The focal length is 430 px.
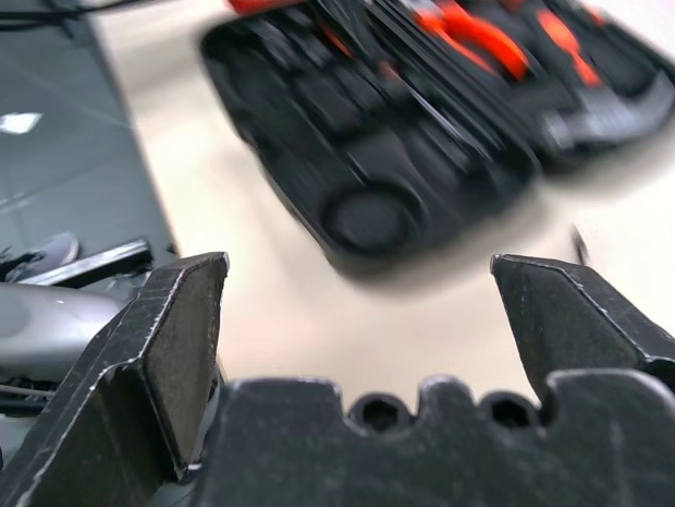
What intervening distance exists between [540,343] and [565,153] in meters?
0.22

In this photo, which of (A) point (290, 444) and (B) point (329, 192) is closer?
(A) point (290, 444)

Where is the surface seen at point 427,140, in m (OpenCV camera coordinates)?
(0.056, -0.071, 0.269)

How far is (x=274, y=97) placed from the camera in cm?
30.8

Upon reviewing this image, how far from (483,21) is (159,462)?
1.213 feet

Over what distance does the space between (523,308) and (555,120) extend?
23.3 centimetres

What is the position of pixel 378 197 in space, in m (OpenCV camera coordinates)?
(0.023, -0.032, 0.246)

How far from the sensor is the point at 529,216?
25.8 centimetres

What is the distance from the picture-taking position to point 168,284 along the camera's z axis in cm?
7.2

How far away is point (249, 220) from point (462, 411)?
0.22 m

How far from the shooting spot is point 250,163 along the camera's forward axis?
0.28 m

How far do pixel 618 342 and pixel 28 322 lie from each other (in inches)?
16.06

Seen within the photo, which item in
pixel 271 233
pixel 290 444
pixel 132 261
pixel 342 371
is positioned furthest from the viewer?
pixel 132 261

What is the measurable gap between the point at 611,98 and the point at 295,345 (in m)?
0.26

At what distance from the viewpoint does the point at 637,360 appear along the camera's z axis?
60 millimetres

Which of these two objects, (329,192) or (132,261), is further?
(132,261)

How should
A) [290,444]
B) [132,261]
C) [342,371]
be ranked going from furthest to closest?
[132,261] > [342,371] > [290,444]

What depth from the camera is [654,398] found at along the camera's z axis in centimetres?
5.2

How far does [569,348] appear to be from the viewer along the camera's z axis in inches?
2.87

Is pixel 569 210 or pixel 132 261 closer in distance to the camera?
pixel 569 210

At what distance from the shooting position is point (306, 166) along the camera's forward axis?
0.25 metres

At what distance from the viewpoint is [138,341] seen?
0.196 ft

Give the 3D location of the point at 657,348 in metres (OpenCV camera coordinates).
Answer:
(0.045, 0.013, 0.060)
